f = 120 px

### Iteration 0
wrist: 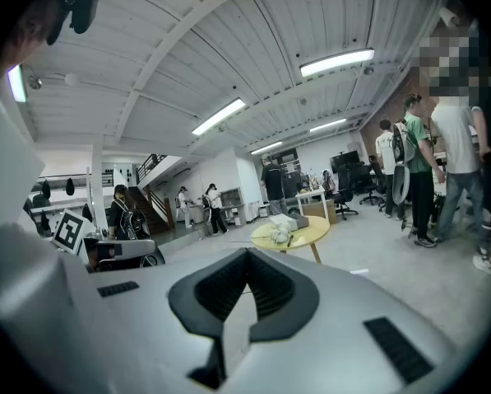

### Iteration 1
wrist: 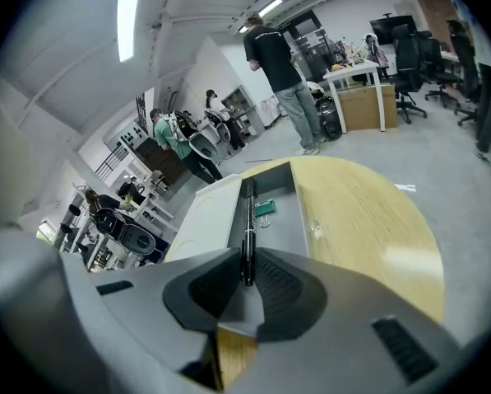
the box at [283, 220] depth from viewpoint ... 0.21m
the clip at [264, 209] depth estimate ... 0.23m
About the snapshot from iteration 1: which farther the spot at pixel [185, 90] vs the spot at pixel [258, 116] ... the spot at pixel [185, 90]
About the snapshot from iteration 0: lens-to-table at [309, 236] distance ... 0.69m
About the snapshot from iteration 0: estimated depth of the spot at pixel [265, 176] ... 2.28m
